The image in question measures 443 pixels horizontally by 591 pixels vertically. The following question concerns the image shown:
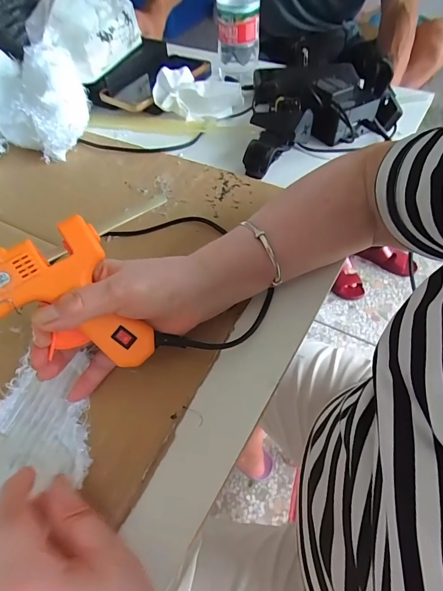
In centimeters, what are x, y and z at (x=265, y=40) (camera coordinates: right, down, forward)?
(14.1, -82.2, 110.2)

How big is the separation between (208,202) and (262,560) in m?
0.40

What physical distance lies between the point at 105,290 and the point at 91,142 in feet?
1.16

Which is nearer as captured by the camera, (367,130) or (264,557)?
(264,557)

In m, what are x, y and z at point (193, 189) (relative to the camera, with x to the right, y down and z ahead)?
(-0.033, -0.125, 0.405)

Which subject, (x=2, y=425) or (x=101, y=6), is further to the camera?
(x=101, y=6)

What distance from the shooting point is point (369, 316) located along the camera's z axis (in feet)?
3.92

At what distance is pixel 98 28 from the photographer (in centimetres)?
49.6

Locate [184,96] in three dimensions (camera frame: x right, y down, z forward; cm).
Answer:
(-5.2, -27.8, 47.9)

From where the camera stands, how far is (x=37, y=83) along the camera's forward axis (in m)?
0.43

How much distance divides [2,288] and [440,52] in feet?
3.55

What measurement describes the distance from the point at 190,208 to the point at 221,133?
6.37 inches

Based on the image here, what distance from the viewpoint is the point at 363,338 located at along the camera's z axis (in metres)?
1.15

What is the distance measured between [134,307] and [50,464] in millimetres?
123

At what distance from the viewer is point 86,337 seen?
0.24 m

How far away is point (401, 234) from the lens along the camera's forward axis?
28.4 centimetres

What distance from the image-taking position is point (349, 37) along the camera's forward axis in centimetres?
105.7

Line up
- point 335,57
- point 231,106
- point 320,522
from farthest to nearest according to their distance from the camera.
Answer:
point 335,57 → point 231,106 → point 320,522

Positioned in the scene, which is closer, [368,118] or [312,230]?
[312,230]

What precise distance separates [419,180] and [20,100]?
0.48m

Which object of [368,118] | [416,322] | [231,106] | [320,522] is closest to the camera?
[416,322]

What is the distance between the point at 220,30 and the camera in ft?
1.76

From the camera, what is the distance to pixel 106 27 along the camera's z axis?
0.50 meters
